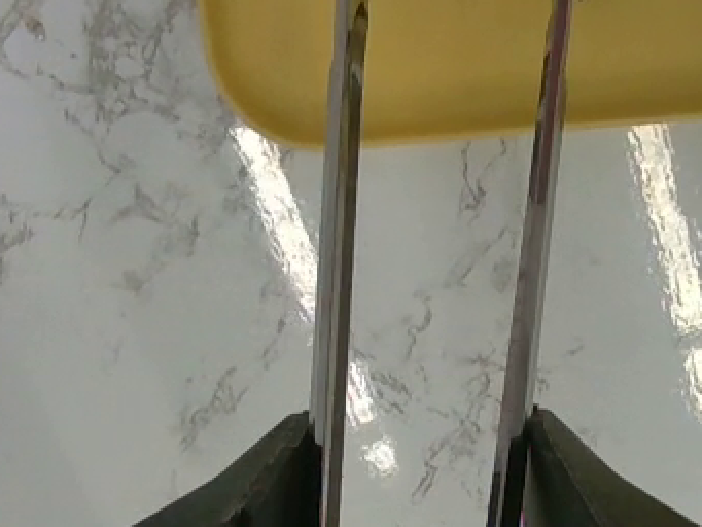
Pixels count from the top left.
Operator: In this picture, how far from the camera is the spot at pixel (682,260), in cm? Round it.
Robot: Roughly 28 centimetres.
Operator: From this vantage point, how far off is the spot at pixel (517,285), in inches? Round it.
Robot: Roughly 11 inches.
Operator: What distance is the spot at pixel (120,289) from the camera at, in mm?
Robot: Roughly 299 millimetres.
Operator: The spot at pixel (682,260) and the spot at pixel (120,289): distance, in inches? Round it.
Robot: Roughly 8 inches.
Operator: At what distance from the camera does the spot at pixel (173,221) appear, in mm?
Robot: Roughly 291 millimetres.
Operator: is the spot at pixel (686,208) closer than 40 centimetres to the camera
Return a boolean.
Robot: True
